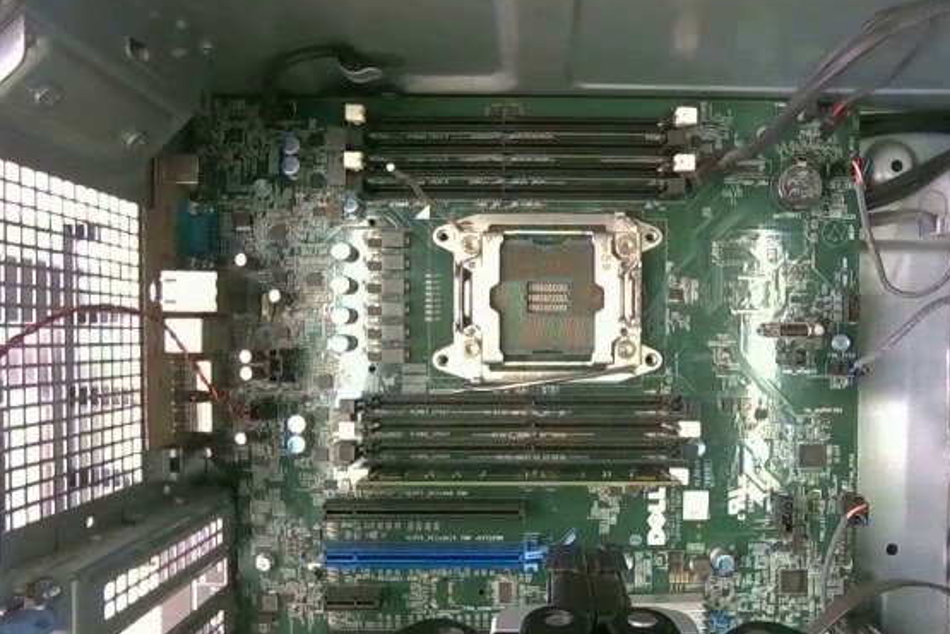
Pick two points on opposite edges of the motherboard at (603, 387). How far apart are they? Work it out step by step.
Physical span ~ 28.8 cm
Edge pixels: (230, 395), (855, 382)
Span in the image = sqrt((855 - 230)**2 + (395 - 382)**2) = 625 px
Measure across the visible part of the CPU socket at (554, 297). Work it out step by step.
Physical span ~ 8.4 cm
Edge pixels: (453, 299), (640, 297)
Span in the image = sqrt((640 - 453)**2 + (299 - 297)**2) = 187 px
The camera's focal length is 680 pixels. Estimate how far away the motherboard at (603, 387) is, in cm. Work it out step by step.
Distance = focal length * physical span / span in the image = 680 * 28.8 / 625 = 31.3 cm
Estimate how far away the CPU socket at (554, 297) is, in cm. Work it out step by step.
Distance = focal length * physical span / span in the image = 680 * 8.4 / 187 = 30.5 cm
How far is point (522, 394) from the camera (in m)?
0.306
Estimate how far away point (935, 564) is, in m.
0.331
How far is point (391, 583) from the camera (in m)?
0.310
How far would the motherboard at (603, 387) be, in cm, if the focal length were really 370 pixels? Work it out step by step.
Distance = focal length * physical span / span in the image = 370 * 28.8 / 625 = 17.0 cm
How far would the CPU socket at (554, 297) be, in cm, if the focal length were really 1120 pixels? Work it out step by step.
Distance = focal length * physical span / span in the image = 1120 * 8.4 / 187 = 50.3 cm
